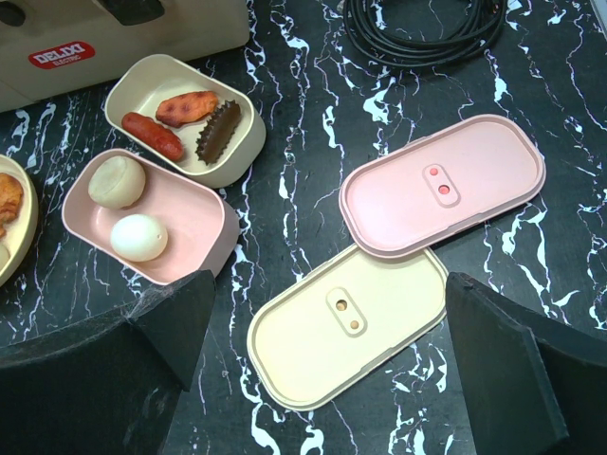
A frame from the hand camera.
Should the robot shift its gripper right or left to close the space between the gripper and the white egg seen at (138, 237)?
1. left
2. right
1

in the photo, which way should the gripper shift sideways to get out of the way of the pink tray seen at (197, 217)?
1. left
2. right
2

Would advancing the gripper 30 centimetres along its pointing direction leave the fingertips short of the point level with the pink tray seen at (197, 217)?
1. No
2. Yes
1

Does 8 centimetres of forward motion undershoot the white egg, in terms of where the gripper's fingertips end up?
1. No
2. Yes
2

